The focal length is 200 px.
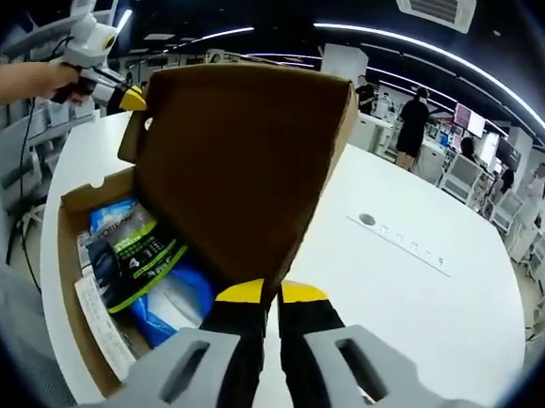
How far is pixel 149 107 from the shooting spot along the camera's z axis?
0.765 ft

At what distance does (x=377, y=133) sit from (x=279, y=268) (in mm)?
3288

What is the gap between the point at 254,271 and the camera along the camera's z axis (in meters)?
0.137

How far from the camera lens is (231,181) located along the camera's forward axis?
149 millimetres

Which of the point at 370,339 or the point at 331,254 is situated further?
the point at 331,254

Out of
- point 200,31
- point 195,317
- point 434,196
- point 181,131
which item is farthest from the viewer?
point 200,31

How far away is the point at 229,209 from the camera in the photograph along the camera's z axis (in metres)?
0.151

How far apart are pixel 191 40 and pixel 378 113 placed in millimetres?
6063

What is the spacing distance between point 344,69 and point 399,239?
5.680 m

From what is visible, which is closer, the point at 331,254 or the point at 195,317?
the point at 195,317

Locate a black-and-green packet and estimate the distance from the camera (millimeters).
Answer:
(134,254), 184 millimeters

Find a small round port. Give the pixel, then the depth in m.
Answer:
[367,220], 0.402 m

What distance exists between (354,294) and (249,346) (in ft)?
0.786

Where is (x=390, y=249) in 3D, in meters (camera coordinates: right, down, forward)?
(0.229, 0.092, 0.331)

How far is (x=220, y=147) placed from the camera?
0.155 meters

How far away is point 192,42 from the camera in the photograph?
4461mm

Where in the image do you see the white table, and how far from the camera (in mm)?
[421,282], 264 mm

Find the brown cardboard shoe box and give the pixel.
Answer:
[71,282]

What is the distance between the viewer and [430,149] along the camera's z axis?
2.008m

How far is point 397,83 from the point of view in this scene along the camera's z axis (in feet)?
13.660

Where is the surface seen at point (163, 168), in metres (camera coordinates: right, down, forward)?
(-0.132, -0.041, 0.211)
